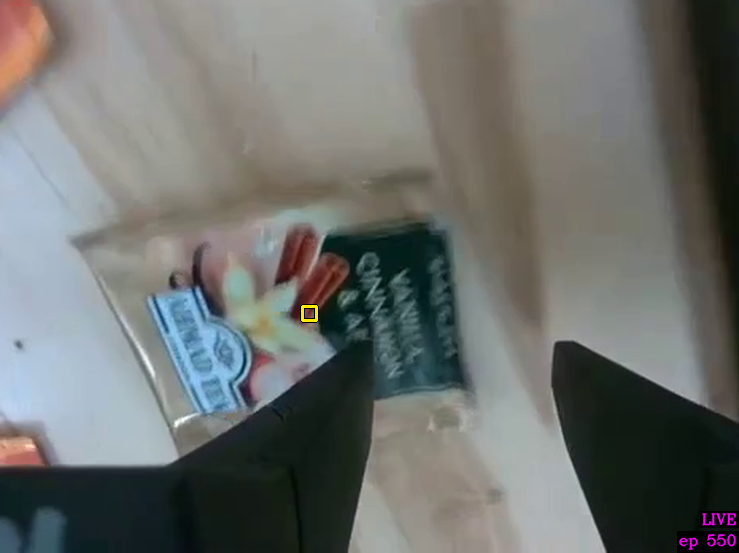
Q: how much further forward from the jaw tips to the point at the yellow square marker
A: ~11 mm
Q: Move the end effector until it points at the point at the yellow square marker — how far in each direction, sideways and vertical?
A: Left 35 mm; up 5 mm
